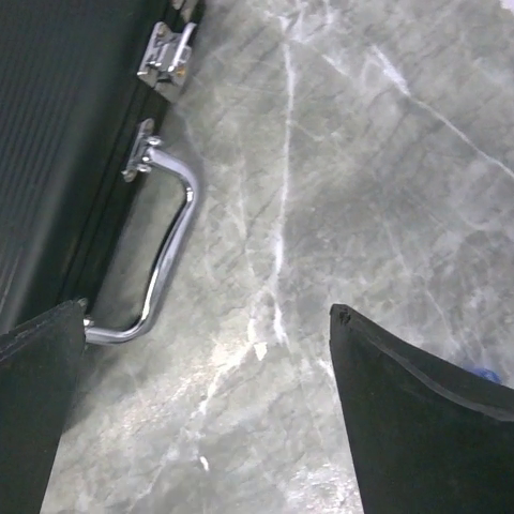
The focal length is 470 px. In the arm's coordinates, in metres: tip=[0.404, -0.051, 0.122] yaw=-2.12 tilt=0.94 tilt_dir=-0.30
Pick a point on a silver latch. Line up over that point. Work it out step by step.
Silver latch: at (168, 53)
Going straight down, the gripper lands at: (279, 295)
Offset right in the image ≈ -0.045 m
Offset up in the image ≈ 0.121 m
Image right, in the arm's axes = (cos(yaw), sin(yaw)) = (cos(-2.12), sin(-2.12)) = (-0.522, -0.853)
Image up, in the arm's axes = (-sin(yaw), cos(yaw)) = (0.853, -0.522)
Move = offset right × image right + offset up × image up = -0.045 × (-0.522, -0.853) + 0.121 × (0.853, -0.522) = (0.127, -0.025) m
Goal = tip + move = (0.404, -0.051) + (0.127, -0.025) = (0.531, -0.076) m
Length of the move = √(0.127² + (-0.025)²) = 0.129 m
Lined up already (within 0.02 m)? 0.129 ≥ 0.02, so no
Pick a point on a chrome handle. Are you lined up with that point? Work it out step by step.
Chrome handle: at (155, 161)
Going straight down, the gripper lands at: (279, 295)
Offset right in the image ≈ -0.059 m
Offset up in the image ≈ 0.071 m
Image right, in the arm's axes = (cos(yaw), sin(yaw)) = (cos(-2.12), sin(-2.12)) = (-0.522, -0.853)
Image up, in the arm's axes = (-sin(yaw), cos(yaw)) = (0.853, -0.522)
Move = offset right × image right + offset up × image up = -0.059 × (-0.522, -0.853) + 0.071 × (0.853, -0.522) = (0.091, 0.013) m
Goal = tip + move = (0.404, -0.051) + (0.091, 0.013) = (0.495, -0.038) m
Length of the move = √(0.091² + 0.013²) = 0.092 m
Lined up (within 0.02 m)? 0.092 ≥ 0.02, so no
